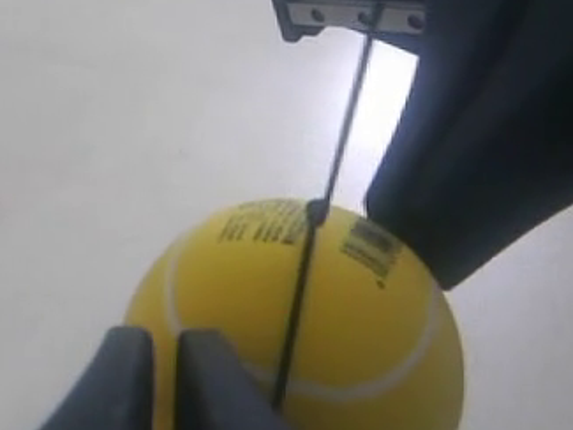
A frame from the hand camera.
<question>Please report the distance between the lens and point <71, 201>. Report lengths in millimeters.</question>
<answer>470 mm.</answer>
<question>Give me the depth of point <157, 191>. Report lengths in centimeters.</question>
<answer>49.1 cm.</answer>
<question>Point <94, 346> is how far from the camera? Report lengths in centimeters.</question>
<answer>38.3 cm.</answer>
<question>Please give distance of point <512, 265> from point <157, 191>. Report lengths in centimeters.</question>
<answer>19.7 cm.</answer>
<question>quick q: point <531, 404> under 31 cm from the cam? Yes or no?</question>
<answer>No.</answer>
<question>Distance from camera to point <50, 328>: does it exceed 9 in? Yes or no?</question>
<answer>Yes.</answer>
